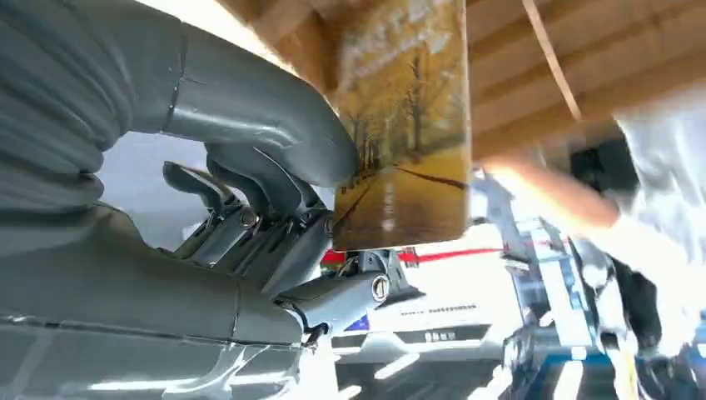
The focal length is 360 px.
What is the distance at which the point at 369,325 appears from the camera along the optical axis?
8.095 m

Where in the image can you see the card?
[404,125]
